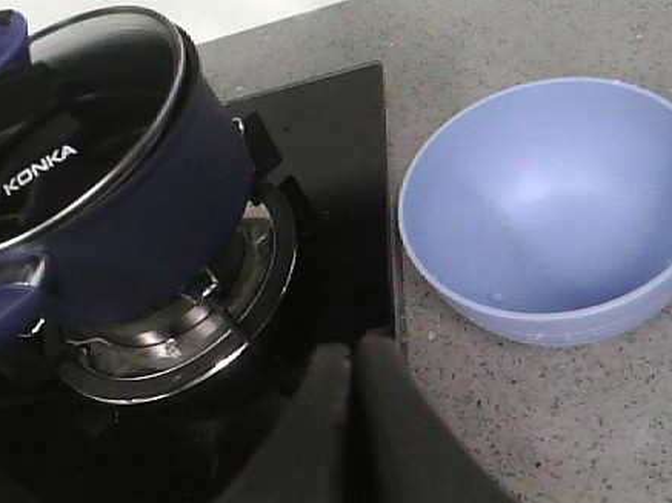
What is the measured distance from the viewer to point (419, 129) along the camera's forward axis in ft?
1.712

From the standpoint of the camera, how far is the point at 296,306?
1.508ft

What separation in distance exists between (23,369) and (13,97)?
8.42 inches

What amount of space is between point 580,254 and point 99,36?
298mm

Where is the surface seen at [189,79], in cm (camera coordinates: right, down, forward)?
(-7.5, -8.9, 38.5)

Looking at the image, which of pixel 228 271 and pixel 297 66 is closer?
pixel 228 271

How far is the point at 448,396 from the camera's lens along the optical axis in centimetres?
39.7

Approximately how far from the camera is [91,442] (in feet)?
1.482

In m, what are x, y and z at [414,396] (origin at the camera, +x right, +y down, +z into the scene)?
(0.010, 0.018, 0.096)

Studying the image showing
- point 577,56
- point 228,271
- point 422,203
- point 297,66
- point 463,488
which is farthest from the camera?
point 297,66

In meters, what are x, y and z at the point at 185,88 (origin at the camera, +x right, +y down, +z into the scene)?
(-0.077, -0.083, 0.381)

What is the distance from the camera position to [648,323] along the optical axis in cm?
37.9

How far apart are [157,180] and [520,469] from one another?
0.220m

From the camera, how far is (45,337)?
501mm

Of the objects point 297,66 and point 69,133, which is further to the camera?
point 297,66

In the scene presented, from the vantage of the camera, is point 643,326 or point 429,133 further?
point 429,133

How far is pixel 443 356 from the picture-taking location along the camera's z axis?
0.411 metres

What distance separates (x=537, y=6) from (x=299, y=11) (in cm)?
21.3

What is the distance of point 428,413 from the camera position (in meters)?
0.092

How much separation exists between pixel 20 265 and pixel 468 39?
358 mm

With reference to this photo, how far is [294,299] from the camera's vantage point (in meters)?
0.463

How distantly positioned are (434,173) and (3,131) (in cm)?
21.4

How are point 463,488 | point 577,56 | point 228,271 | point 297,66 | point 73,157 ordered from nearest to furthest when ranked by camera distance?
1. point 463,488
2. point 73,157
3. point 228,271
4. point 577,56
5. point 297,66
